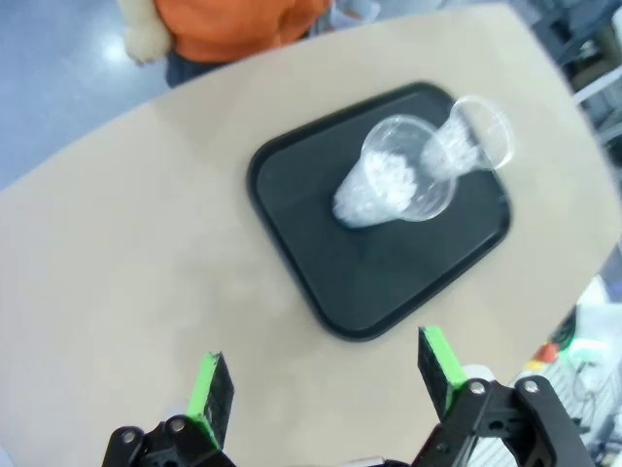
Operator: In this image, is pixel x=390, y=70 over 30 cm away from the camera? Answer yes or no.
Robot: yes
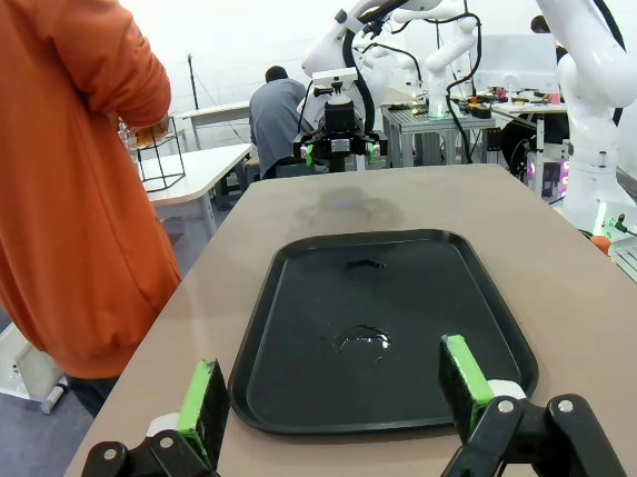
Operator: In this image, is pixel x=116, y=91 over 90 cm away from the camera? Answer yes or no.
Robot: no
